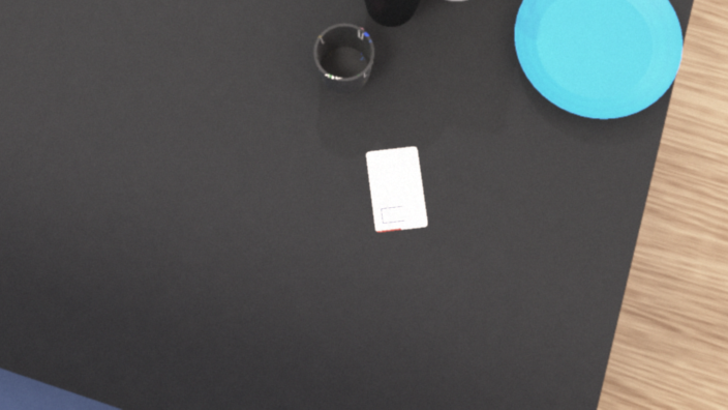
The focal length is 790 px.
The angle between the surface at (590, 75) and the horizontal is 0°.
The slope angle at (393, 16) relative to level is 83°.
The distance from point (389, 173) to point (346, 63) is 13.0 cm.
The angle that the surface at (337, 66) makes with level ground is 0°.
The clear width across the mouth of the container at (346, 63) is 5.7 cm.
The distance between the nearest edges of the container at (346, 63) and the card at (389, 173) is 6.9 cm.
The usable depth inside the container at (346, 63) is 5.0 cm.
